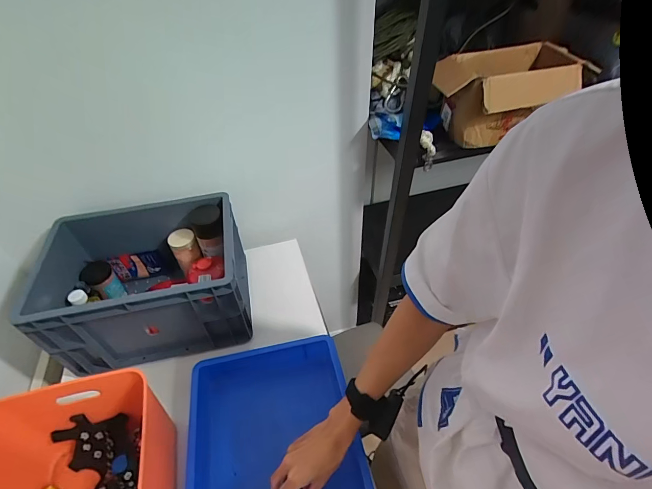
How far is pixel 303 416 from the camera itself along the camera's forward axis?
2.408ft

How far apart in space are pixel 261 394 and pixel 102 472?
1.003 feet

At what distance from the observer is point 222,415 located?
683 mm

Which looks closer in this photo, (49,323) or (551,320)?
(551,320)

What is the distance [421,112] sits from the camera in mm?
775

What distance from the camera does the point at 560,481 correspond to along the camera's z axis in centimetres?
29.4

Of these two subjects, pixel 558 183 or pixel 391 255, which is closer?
pixel 558 183

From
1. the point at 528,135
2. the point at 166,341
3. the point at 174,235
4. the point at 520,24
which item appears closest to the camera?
the point at 528,135

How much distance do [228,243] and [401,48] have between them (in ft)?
2.329

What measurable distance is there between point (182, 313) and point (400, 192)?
0.599m

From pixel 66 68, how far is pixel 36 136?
0.218m

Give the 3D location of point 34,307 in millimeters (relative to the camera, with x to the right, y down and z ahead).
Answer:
(-601, 130, 724)

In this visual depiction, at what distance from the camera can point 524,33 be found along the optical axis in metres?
1.040

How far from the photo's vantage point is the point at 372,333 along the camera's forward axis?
1.196 m

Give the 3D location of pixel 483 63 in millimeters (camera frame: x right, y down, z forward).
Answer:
(372, -427, 846)

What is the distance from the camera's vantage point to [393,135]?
882 millimetres

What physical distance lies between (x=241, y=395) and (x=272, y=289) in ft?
1.029

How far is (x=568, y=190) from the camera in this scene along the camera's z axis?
9.52 inches

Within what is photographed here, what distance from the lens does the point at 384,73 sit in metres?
0.975

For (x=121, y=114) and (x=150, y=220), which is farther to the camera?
(x=150, y=220)

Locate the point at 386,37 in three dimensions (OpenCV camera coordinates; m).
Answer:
(0.152, -0.523, 0.904)

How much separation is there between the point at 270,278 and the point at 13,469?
60.9 centimetres

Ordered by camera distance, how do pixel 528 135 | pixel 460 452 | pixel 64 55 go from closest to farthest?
pixel 528 135, pixel 460 452, pixel 64 55
